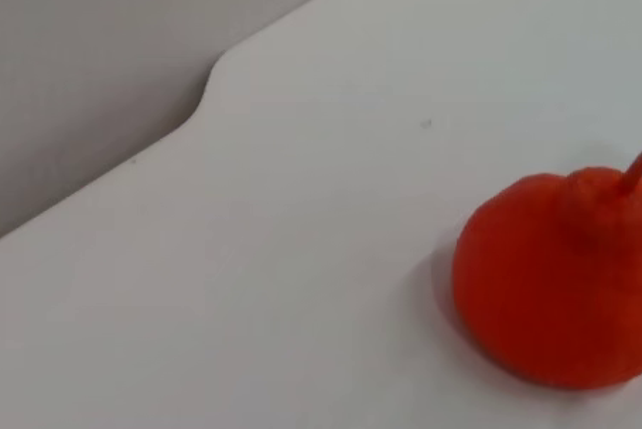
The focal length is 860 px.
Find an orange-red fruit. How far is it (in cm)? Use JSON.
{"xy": [573, 285], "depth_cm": 29.3}
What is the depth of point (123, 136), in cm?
40.3
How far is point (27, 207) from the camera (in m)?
0.38
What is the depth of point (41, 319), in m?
0.32
